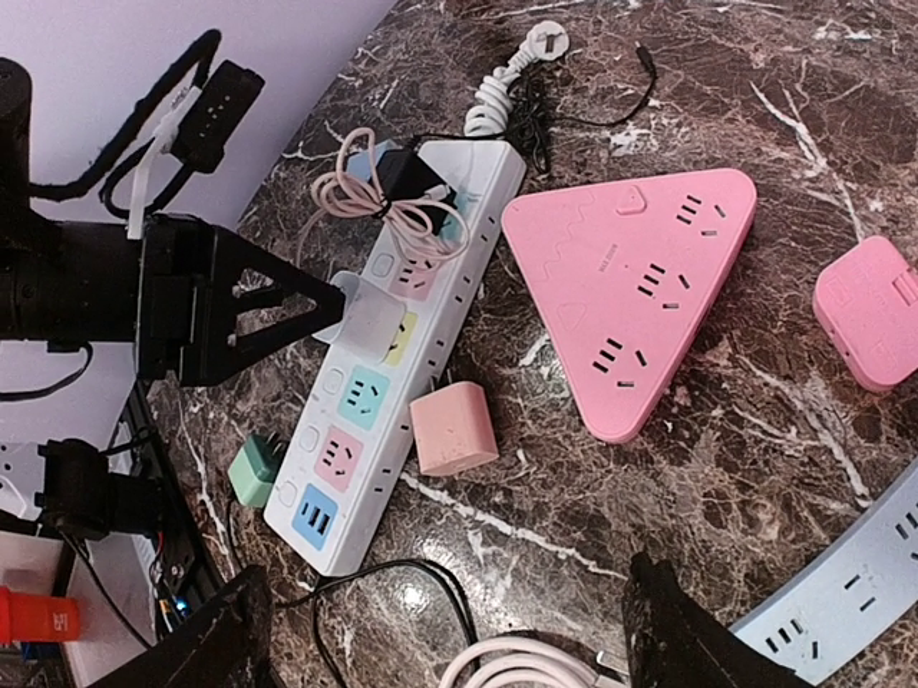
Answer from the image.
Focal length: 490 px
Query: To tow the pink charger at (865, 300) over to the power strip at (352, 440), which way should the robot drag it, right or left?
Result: left
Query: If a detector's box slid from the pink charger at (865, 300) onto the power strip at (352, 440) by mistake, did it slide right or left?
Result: left
